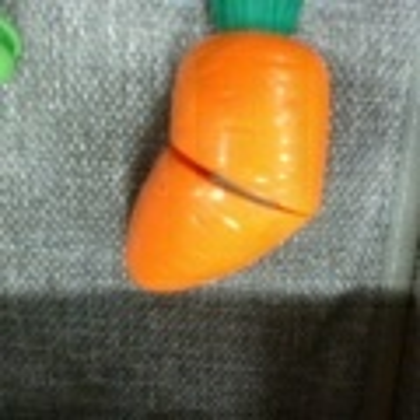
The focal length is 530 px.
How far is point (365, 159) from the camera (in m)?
0.137
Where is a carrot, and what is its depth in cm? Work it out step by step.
Position in the image: (239, 173)
Edges: (203, 280), (282, 37)
Apparent size = √((282 − 203)² + (280 − 37)²) = 256 px
Physical size ≈ 5.5 cm
Distance = focal length × physical size ÷ apparent size = 530 × 5.5 ÷ 256 = 11.4 cm
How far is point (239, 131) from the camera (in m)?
0.104
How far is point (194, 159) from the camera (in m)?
0.108
